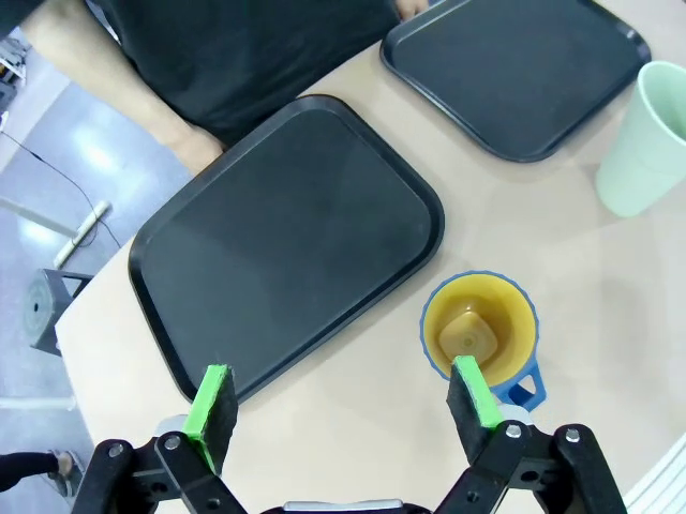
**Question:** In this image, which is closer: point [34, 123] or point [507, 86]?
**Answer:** point [507, 86]

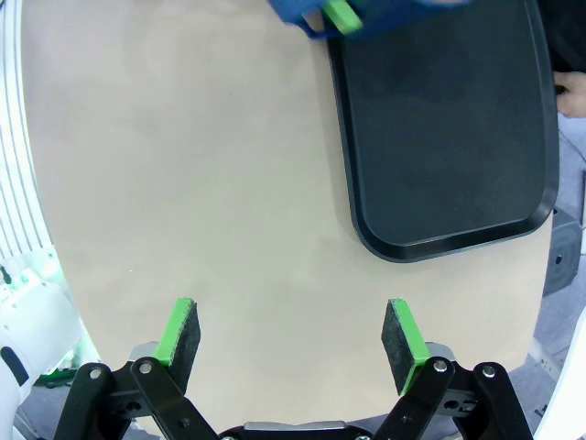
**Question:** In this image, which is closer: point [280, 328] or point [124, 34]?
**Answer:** point [124, 34]

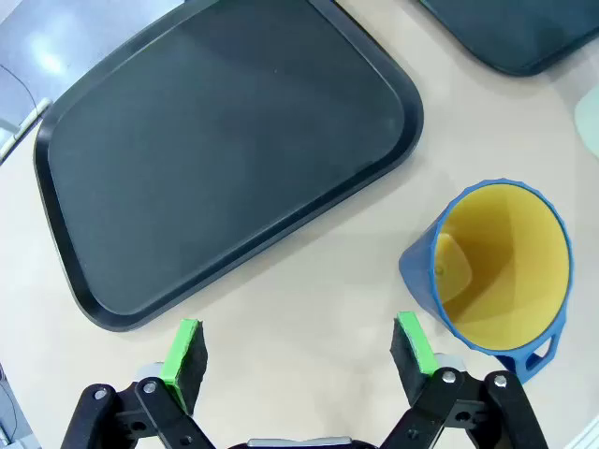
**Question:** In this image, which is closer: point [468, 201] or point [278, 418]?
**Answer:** point [468, 201]

